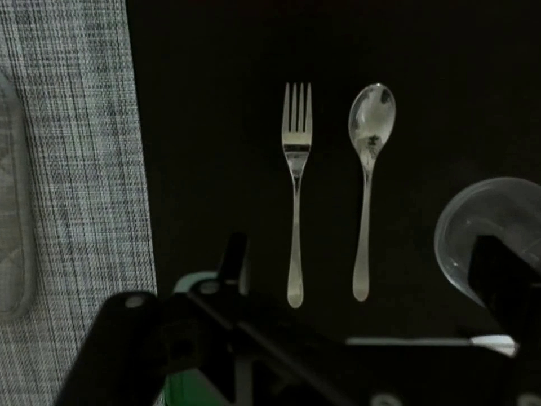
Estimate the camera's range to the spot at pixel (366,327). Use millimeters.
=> Approximately 355 millimeters.
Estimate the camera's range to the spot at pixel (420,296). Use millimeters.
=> Approximately 346 millimeters.
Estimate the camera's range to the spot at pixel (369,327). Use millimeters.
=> Approximately 355 millimeters.
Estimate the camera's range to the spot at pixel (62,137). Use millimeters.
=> Approximately 315 millimeters.
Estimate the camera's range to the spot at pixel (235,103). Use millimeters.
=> Approximately 303 millimeters.
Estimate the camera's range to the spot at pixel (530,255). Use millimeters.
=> Approximately 238 millimeters.
